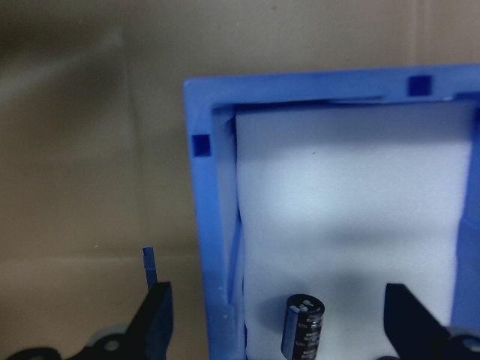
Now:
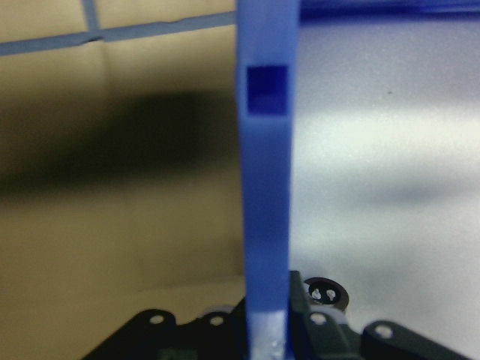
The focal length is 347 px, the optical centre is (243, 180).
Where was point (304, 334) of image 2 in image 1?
on the gripper
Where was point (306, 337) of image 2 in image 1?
on the gripper
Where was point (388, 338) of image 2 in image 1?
on the gripper
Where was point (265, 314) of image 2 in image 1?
moved
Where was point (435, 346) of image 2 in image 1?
on the gripper
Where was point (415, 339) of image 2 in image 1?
on the gripper
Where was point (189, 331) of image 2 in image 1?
on the gripper
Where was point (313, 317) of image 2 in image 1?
on the gripper
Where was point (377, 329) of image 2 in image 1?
on the gripper
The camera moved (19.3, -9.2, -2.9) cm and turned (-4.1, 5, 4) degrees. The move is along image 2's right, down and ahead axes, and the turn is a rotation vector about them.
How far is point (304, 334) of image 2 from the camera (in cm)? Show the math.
Match in image 1: it moves with the camera, so can't triangulate
Depth: about 10.4 cm
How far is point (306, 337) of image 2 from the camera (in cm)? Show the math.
Match in image 1: it moves with the camera, so can't triangulate
Depth: about 10.2 cm
